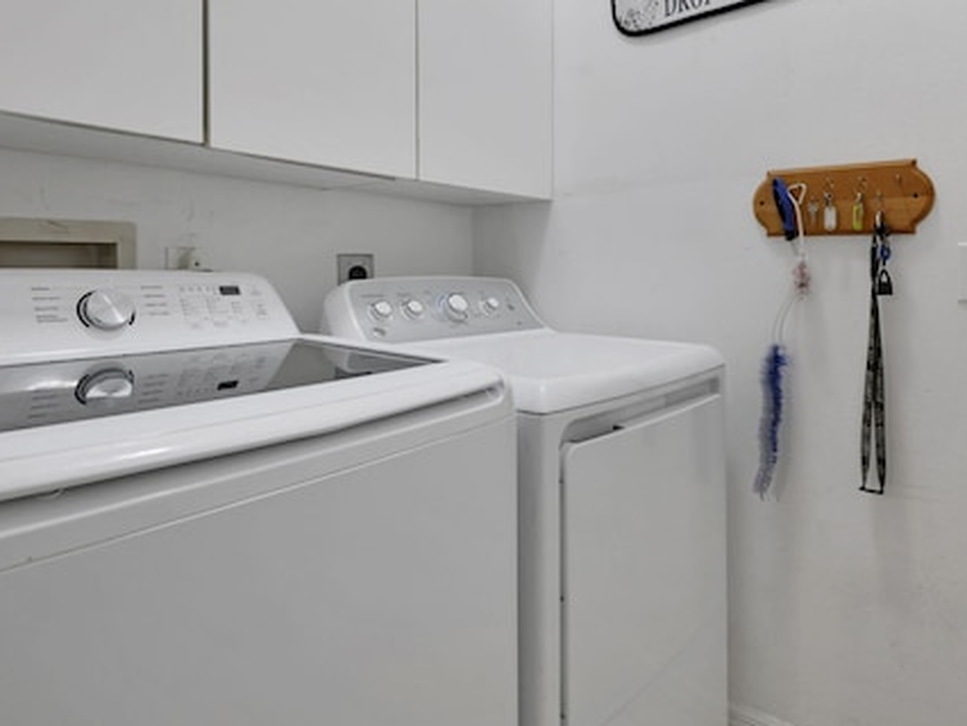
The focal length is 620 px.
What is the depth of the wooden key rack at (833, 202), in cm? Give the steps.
Endpoints: (752, 201), (936, 195)
Actual size ≈ 39.3 cm
Size in the image = sqrt((936 - 752)^2 + (201 - 195)^2) = 184 px
Distance from the camera = focal length * actual size / size in the image = 620 * 39.3 / 184 = 132.4 cm
